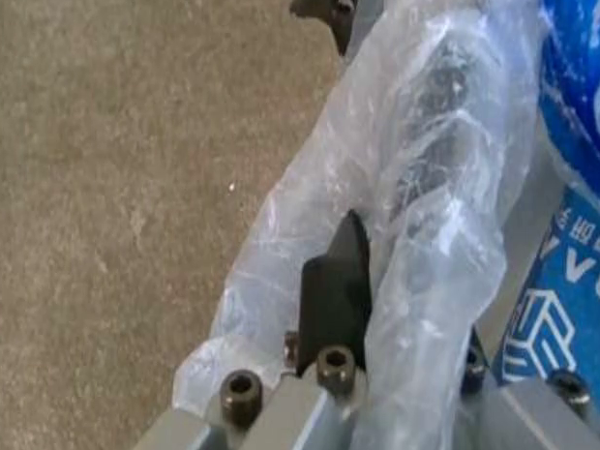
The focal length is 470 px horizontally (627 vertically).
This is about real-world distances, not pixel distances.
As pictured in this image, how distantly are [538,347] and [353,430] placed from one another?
80 mm

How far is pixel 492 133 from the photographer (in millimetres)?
111

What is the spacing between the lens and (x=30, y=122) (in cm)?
40.1

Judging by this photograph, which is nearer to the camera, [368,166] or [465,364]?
[465,364]

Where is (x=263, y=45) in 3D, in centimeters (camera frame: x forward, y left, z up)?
(45.0, 3.3, 12.5)

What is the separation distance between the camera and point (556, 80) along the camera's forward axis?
12.2 centimetres

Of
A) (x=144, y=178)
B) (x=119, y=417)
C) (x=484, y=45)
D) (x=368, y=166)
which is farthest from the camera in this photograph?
(x=144, y=178)

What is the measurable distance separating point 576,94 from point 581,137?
0.011 m

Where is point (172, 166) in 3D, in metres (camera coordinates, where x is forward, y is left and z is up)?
(0.407, 0.107, 0.036)

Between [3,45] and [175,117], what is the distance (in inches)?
5.87

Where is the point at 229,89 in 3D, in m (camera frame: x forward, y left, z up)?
(0.434, 0.063, 0.091)

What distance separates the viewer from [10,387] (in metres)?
0.349

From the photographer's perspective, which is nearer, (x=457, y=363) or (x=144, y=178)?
(x=457, y=363)

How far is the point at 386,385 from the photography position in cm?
9.6

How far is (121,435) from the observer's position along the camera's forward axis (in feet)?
1.145

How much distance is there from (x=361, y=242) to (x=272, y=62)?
0.344 metres

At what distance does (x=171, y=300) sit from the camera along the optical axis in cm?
37.9

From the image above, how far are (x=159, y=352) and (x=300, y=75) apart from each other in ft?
0.735

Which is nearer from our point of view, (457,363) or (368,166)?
(457,363)

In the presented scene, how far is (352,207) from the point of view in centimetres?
14.0

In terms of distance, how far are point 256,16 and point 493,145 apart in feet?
1.249

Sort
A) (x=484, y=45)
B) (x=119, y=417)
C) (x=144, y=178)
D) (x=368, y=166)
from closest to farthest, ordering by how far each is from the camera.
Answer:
(x=484, y=45)
(x=368, y=166)
(x=119, y=417)
(x=144, y=178)

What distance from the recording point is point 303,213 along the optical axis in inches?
5.94
